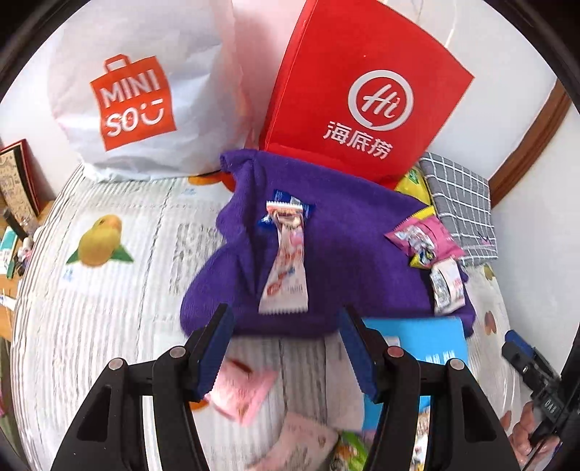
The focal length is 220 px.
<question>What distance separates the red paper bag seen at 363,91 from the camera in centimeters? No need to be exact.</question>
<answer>~19 centimeters</answer>
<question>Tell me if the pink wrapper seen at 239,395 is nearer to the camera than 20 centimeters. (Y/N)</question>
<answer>Y</answer>
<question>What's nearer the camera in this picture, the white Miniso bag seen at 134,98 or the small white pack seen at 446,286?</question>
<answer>The white Miniso bag</answer>
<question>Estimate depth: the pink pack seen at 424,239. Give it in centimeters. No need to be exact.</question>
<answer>~24 centimeters</answer>
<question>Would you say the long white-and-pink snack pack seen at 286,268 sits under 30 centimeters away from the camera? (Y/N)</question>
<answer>Y</answer>
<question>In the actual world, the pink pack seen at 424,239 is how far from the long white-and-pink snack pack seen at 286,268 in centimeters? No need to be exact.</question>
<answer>~19 centimeters</answer>
